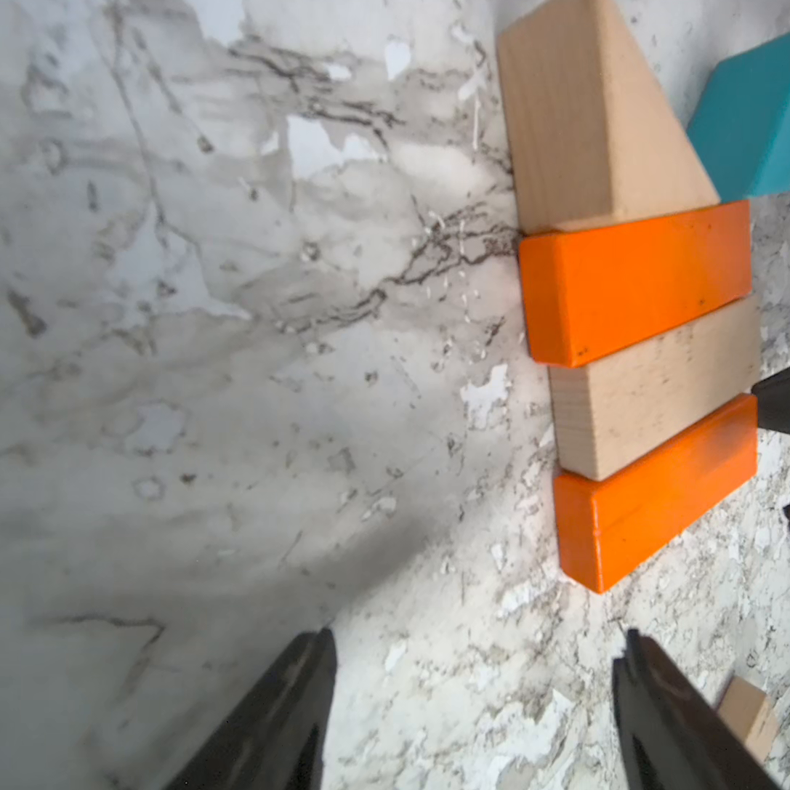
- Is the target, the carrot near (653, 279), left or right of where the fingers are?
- right
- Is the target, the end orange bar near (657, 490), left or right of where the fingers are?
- right
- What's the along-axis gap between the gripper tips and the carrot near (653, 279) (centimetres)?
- 5.8 centimetres
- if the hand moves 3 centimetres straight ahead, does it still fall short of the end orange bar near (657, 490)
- yes
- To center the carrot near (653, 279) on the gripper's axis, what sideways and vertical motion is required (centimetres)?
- right by 4.6 centimetres and up by 5.3 centimetres
